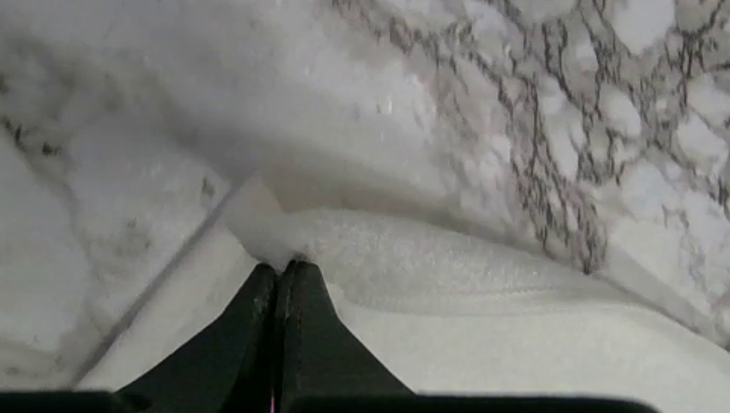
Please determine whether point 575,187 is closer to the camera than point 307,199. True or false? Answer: False.
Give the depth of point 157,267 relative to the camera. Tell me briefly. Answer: Point 157,267 is at a depth of 180mm.
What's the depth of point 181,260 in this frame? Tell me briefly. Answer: The range from the camera to point 181,260 is 182mm.
